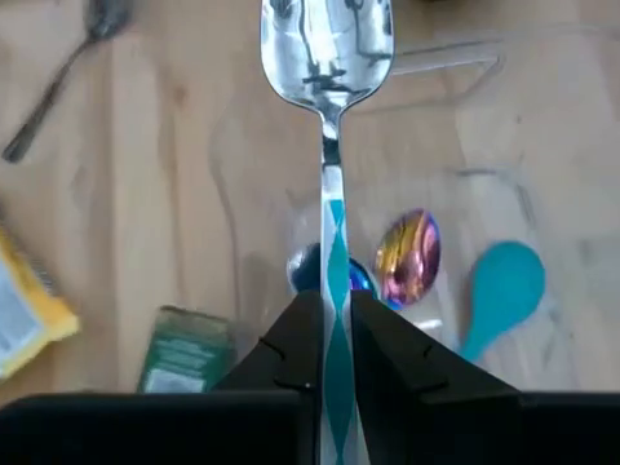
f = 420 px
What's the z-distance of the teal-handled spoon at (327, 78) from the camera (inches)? 4.3
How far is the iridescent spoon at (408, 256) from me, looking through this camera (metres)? 0.231
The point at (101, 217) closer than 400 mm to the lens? Yes.
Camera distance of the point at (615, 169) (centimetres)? 24.9
